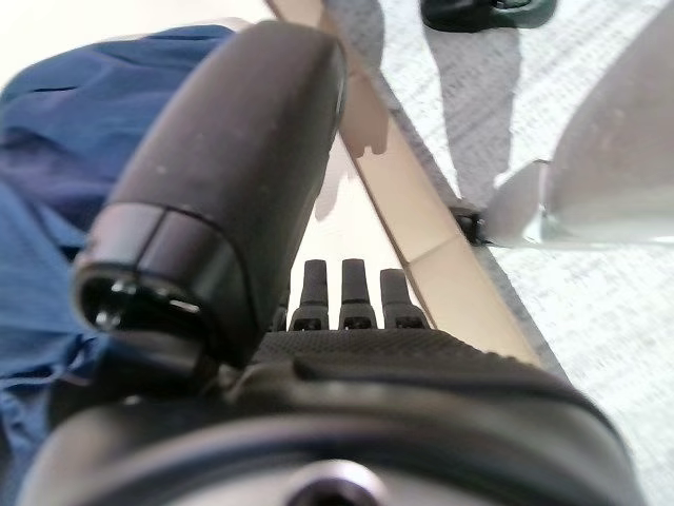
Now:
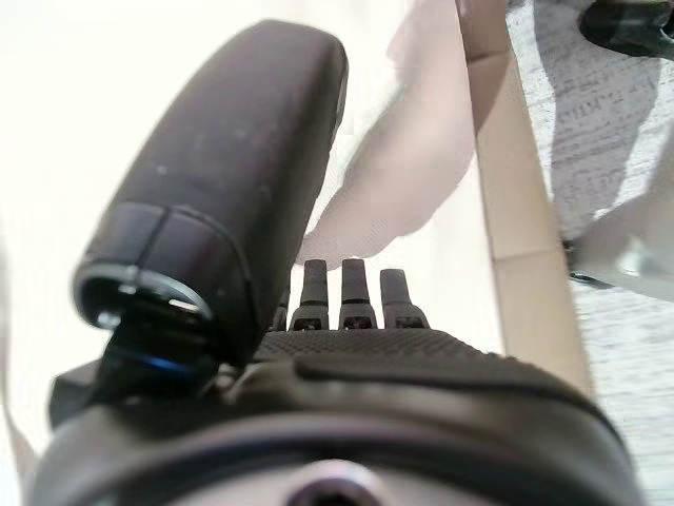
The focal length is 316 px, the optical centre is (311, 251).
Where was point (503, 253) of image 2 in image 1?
[415, 258]
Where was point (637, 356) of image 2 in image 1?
[571, 294]
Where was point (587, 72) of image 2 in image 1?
[442, 57]
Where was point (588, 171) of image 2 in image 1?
[472, 146]
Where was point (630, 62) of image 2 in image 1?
[474, 38]
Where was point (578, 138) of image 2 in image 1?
[454, 119]
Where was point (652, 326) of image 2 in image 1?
[573, 263]
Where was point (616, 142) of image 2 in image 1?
[487, 113]
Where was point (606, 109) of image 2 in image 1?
[468, 86]
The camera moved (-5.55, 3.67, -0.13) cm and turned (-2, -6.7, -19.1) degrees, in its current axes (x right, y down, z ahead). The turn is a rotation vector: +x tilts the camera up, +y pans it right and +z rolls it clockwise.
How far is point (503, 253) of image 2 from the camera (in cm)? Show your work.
Match in image 1: (415, 258)
Lens distortion: small
With the camera's turn undone = (415, 258) rotated by (2, 6.7, 19.1) degrees = (450, 289)
Parallax in x = 450 - 503 = -53 px
Pixels from centre = 450 - 311 = 139 px
Depth = (focal length * move right - pixels from centre * move ahead) / parallax = (316 * (-5.55) - 139 * (-0.13)) / (-53) = (-1753.8 - (-18.07)) / (-53) = -1735.73 / (-53) = 32.7 cm
